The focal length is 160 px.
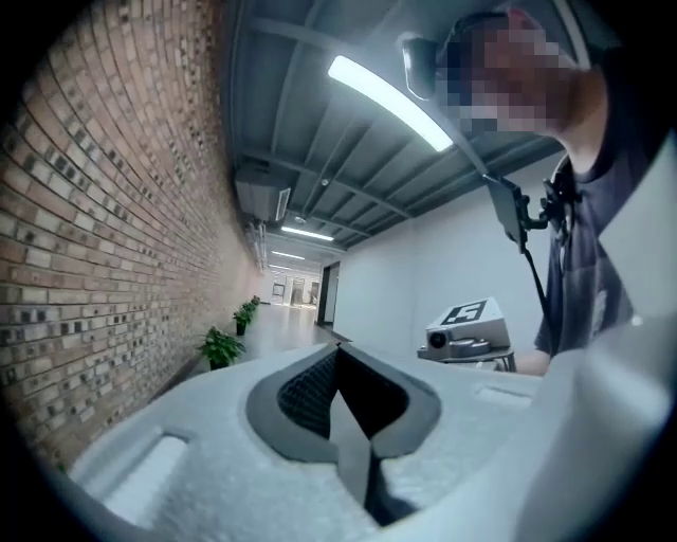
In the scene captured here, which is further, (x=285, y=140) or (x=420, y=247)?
(x=420, y=247)

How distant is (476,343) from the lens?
11.8cm

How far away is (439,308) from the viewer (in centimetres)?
202.1

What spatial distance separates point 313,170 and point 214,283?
225.1cm

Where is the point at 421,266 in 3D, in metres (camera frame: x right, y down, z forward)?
(1.370, 0.001, 2.446)

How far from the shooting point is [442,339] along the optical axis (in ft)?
0.469

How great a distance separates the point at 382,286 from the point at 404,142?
8.239 feet

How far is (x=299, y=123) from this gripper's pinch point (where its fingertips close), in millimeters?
2089

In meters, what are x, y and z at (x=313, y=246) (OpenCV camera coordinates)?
(-0.639, -0.528, 4.138)

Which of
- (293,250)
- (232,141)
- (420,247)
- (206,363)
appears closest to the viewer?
(232,141)

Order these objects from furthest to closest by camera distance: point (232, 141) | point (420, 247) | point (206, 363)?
point (420, 247)
point (206, 363)
point (232, 141)

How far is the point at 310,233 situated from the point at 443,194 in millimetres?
2738

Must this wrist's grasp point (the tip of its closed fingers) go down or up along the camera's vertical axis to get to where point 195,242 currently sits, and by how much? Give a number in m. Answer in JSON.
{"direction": "up", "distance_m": 0.300}

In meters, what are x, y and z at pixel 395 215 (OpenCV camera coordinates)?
(1.110, -0.988, 2.933)

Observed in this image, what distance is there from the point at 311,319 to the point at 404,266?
3.149 m

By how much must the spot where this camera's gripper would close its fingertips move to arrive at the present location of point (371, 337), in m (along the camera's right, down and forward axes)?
(0.699, 1.434, 3.030)

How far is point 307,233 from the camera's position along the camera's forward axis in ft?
11.605

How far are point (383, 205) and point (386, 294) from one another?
66.75 inches

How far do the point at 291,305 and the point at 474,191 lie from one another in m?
4.599

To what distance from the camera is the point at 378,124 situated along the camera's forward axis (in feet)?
4.293

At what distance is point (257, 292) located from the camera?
13.757 ft

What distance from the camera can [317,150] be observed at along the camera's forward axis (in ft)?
5.730

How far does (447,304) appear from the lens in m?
1.920

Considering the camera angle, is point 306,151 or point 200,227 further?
point 306,151

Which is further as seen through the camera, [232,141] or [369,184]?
[369,184]

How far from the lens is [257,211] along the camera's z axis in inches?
101.45

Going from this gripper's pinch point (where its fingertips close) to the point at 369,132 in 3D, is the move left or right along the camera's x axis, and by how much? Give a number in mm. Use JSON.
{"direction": "right", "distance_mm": 327}
